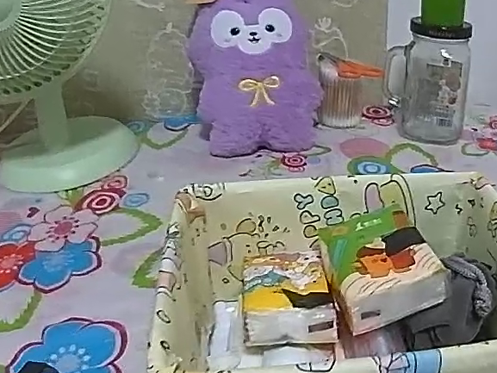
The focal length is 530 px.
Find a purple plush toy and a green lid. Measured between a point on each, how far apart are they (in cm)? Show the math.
Purple plush toy: pixel (249, 70), depth ≈ 55.2 cm
Green lid: pixel (444, 3), depth ≈ 52.4 cm
Offset across the image ≈ 22.4 cm
Depth offset = 55.2 - 52.4 = 2.8 cm
Straight-line distance = sqrt(offset across the image^2 + depth offset^2) = sqrt(22.4^2 + 2.8^2) = 22.6 cm
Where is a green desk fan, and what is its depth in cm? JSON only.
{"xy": [2, 18], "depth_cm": 38.3}
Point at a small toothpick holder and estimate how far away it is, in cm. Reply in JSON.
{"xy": [342, 96], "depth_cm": 62.1}
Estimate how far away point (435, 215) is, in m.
0.333
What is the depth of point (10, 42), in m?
0.402
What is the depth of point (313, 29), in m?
0.657
